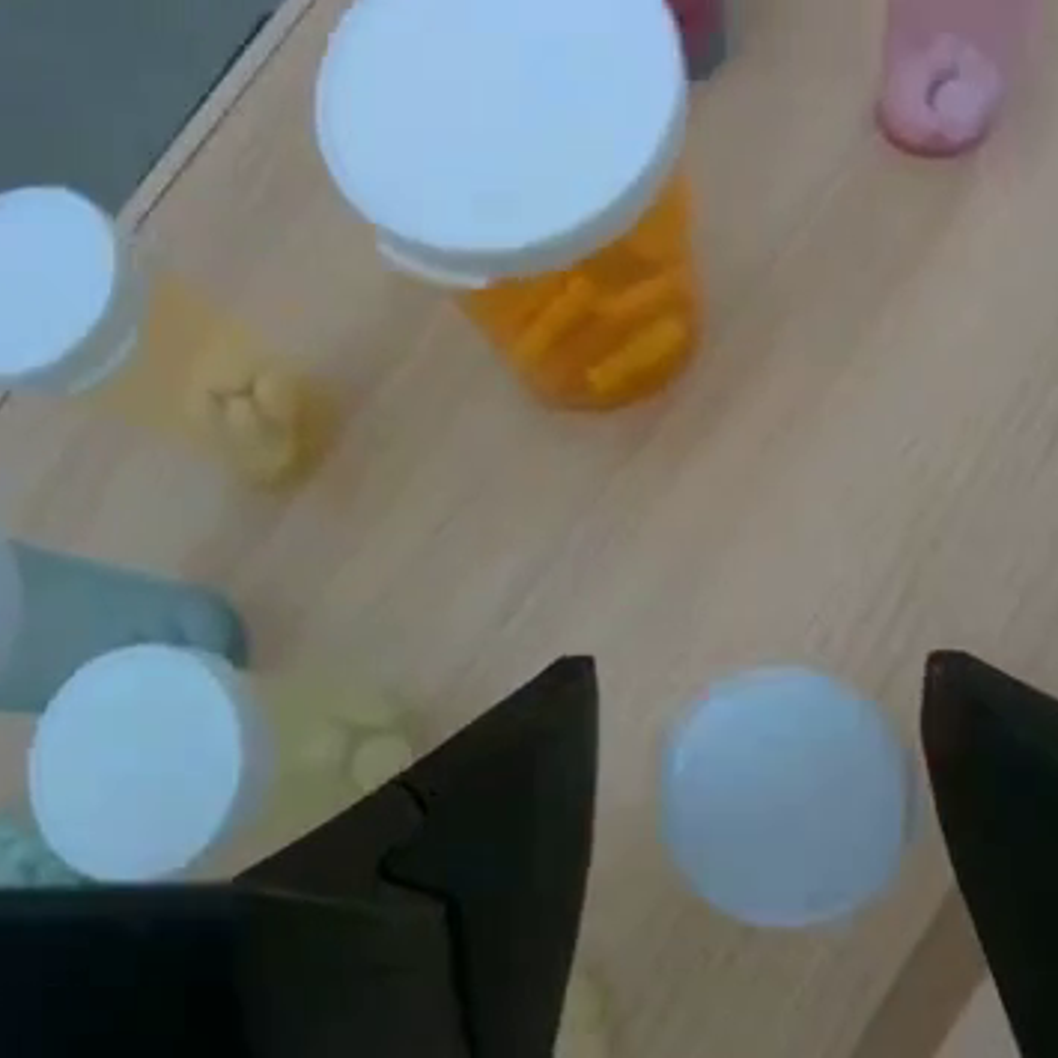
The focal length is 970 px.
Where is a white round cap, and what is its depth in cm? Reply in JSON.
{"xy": [147, 761], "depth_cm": 10.7}
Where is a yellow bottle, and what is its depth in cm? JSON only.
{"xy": [55, 314], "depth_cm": 12.0}
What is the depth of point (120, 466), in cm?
18.3
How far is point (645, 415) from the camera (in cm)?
17.4
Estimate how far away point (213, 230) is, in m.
0.192
